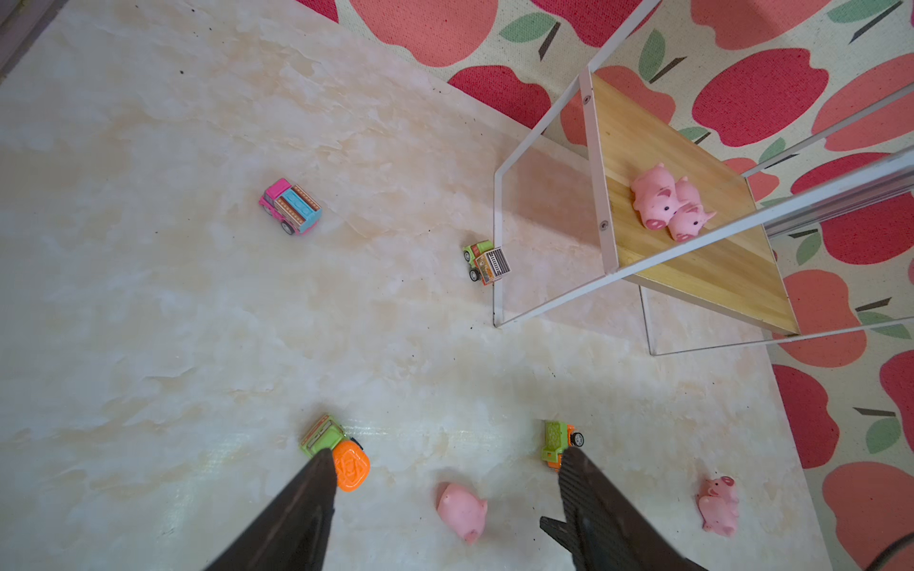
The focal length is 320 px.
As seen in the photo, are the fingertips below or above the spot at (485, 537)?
above
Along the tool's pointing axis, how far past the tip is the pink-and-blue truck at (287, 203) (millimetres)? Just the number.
204
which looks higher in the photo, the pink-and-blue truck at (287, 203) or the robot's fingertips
the pink-and-blue truck at (287, 203)
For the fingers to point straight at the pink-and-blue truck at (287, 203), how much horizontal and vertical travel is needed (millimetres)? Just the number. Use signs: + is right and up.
(-132, 21)
